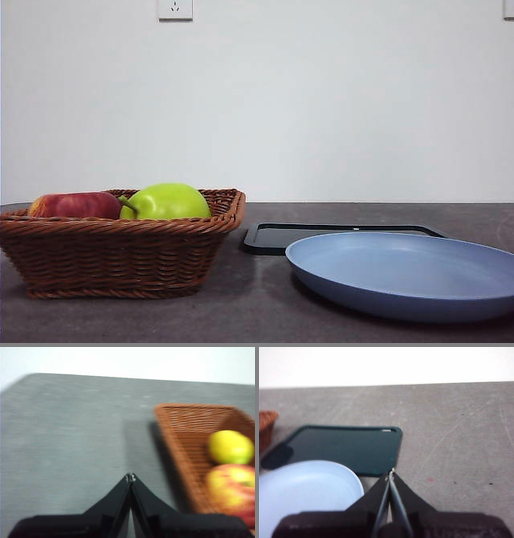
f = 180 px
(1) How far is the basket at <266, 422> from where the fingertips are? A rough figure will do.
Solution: 37 centimetres
